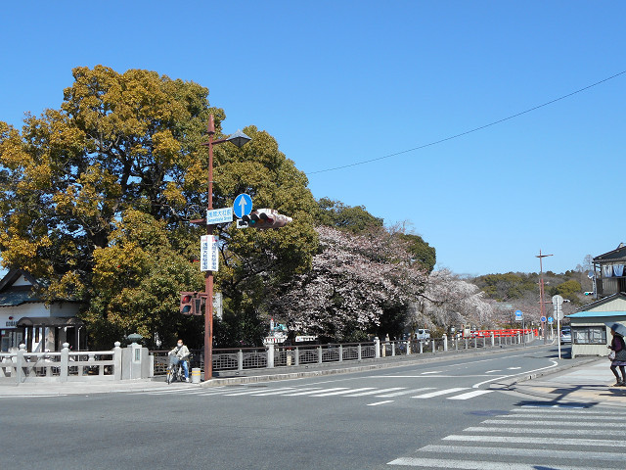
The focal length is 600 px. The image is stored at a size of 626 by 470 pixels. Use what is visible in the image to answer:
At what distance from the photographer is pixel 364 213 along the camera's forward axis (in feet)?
181

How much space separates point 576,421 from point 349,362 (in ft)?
83.8

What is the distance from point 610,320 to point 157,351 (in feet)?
79.8

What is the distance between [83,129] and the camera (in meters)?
26.9

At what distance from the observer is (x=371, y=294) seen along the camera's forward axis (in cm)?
3884

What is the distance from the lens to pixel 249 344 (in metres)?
35.0

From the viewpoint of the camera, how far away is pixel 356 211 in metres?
55.1

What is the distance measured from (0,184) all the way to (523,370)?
85.7 feet

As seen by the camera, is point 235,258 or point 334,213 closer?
point 235,258

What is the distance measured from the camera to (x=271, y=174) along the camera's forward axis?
3112cm

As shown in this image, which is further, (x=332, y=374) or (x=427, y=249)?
(x=427, y=249)

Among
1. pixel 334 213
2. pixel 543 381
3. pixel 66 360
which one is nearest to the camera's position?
pixel 543 381

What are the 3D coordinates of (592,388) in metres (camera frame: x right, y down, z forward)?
(7.74, 4.24, 16.70)

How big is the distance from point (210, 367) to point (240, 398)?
6.39 meters

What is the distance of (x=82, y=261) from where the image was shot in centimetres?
2853

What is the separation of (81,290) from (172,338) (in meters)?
5.00

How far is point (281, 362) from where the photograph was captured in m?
32.8

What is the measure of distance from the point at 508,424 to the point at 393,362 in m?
24.0

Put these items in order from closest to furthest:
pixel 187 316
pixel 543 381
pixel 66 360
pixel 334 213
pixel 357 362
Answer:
pixel 543 381
pixel 66 360
pixel 187 316
pixel 357 362
pixel 334 213

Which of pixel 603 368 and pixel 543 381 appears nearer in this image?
pixel 543 381

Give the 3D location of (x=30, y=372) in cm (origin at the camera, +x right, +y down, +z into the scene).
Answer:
(-1130, 550, 2412)

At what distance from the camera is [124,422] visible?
1170cm

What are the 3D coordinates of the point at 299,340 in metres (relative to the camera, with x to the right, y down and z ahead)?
(-0.86, 6.83, 39.12)
